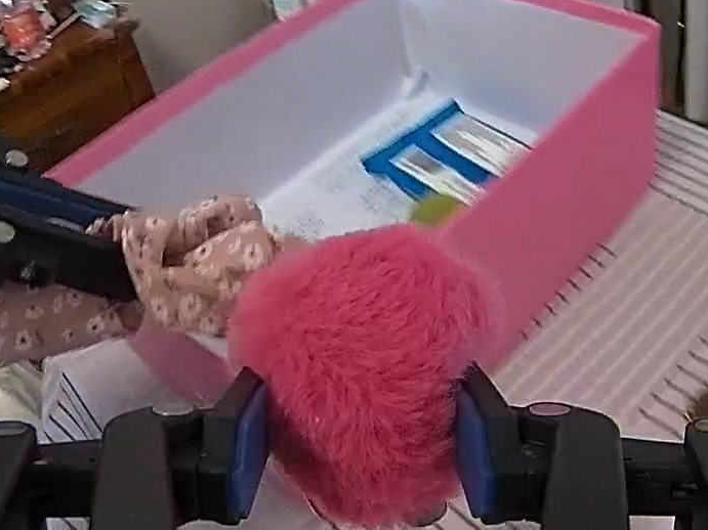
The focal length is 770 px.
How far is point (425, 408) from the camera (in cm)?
13.3
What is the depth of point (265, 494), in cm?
32.4
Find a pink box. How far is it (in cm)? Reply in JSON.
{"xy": [556, 69], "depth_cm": 42.8}
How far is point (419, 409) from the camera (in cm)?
13.3
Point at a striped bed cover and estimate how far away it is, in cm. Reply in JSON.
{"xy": [653, 313], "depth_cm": 35.7}
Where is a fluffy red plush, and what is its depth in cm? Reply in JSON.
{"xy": [363, 332], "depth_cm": 13.7}
